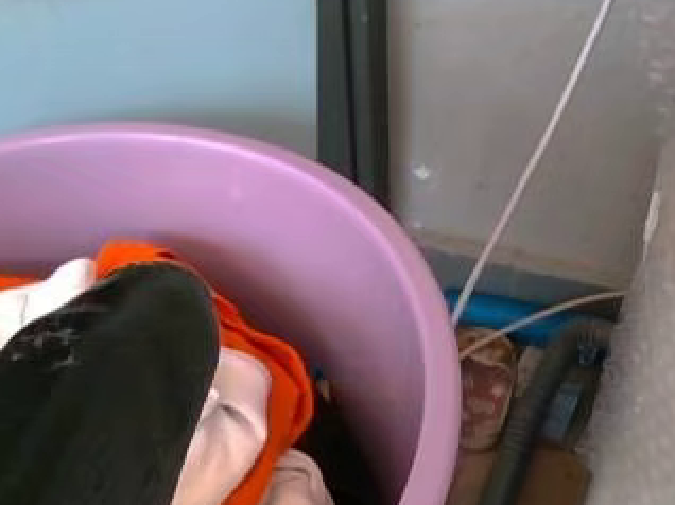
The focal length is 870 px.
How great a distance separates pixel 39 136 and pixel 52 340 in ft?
1.297

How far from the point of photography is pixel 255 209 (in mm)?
448

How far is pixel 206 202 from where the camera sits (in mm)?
459

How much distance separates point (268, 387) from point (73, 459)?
32.2 cm

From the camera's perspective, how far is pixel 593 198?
3.117 feet

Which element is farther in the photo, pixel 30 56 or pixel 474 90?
pixel 474 90

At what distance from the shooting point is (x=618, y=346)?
1.223ft

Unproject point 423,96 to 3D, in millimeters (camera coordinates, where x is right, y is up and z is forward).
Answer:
(96, 172, 949)

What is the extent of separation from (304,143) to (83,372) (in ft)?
1.598

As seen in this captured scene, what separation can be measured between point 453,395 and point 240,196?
7.13 inches

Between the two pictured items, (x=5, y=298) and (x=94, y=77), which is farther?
(x=94, y=77)

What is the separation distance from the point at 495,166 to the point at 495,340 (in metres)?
0.208

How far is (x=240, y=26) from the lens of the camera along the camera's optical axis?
496 mm

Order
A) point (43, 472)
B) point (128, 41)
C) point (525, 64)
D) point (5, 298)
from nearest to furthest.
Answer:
1. point (43, 472)
2. point (5, 298)
3. point (128, 41)
4. point (525, 64)

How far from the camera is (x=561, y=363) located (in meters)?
0.965

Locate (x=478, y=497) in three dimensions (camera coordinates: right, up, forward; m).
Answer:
(0.155, -0.269, 0.926)

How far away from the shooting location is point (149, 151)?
45.2 centimetres

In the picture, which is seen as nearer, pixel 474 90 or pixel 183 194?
pixel 183 194

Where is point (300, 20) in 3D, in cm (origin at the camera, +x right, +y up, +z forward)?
(-2.1, 13.5, 50.5)

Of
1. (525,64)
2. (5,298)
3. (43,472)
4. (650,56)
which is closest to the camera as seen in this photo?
(43,472)

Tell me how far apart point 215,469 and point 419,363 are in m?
0.096

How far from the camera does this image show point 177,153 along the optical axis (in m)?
0.450

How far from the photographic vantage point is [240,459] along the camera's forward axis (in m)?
0.362
